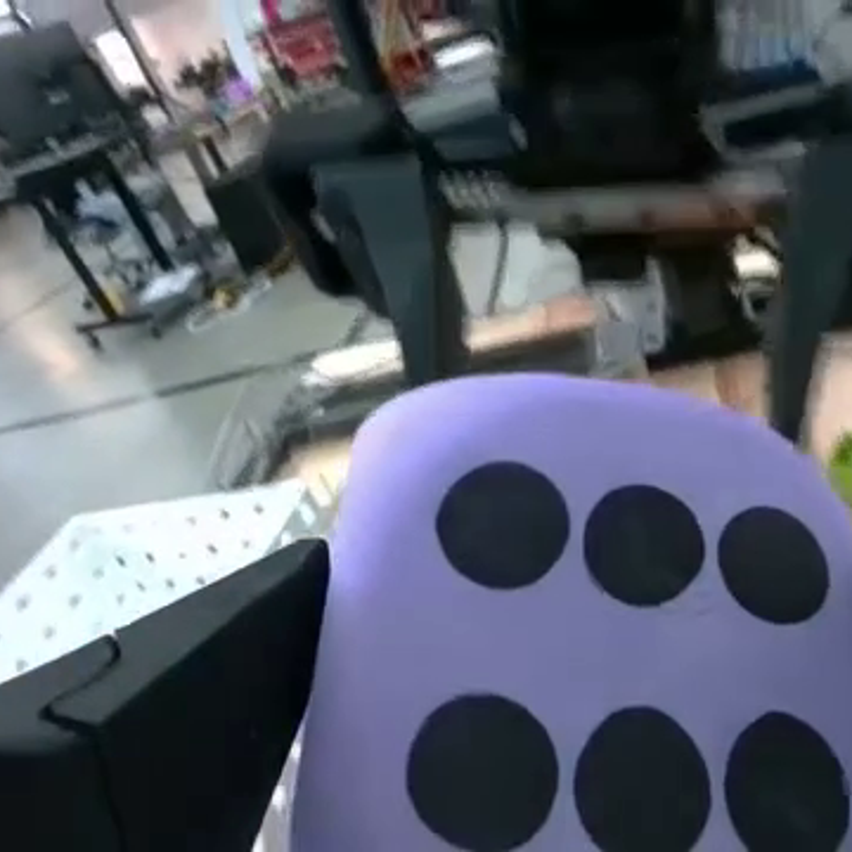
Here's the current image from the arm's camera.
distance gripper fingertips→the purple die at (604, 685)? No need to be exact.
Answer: 2cm
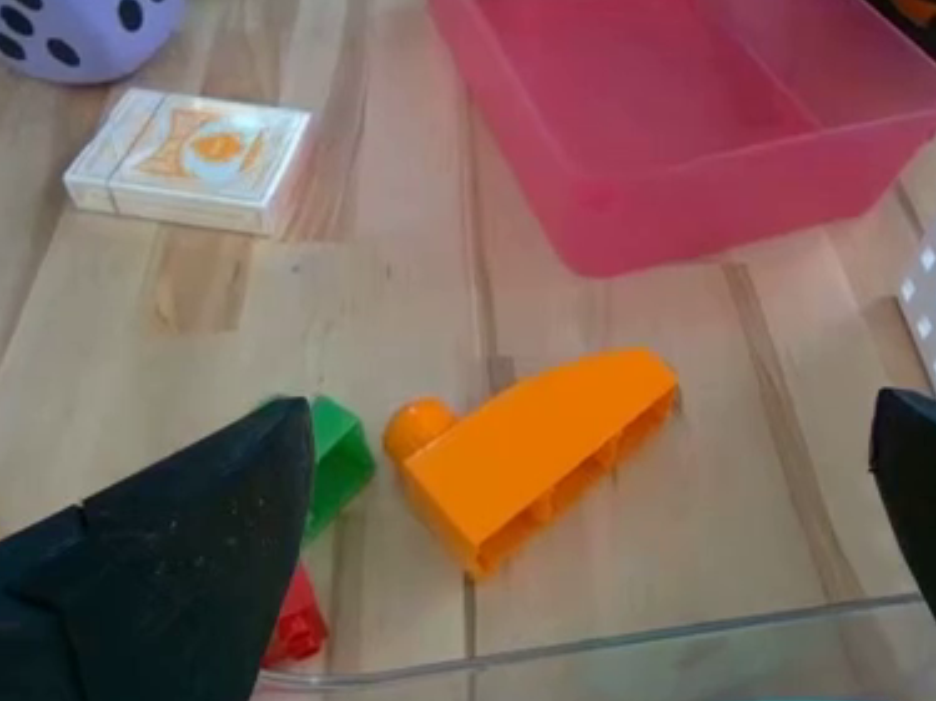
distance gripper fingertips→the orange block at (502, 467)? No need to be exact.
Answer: 16cm
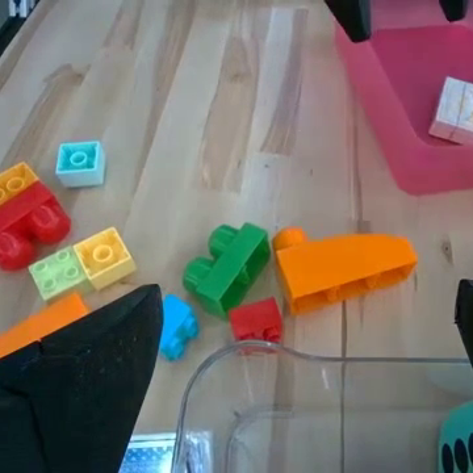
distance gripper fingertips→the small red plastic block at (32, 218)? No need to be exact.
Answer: 28cm
